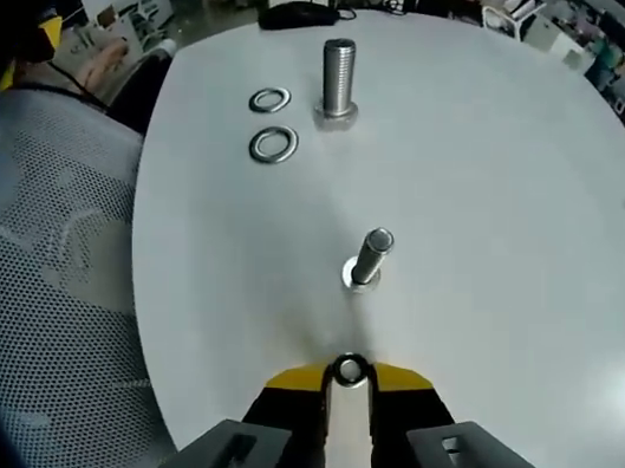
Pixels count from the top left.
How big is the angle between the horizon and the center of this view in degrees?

68 degrees

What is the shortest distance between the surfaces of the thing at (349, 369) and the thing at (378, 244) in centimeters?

3.9 centimeters

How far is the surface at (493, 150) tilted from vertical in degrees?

90 degrees

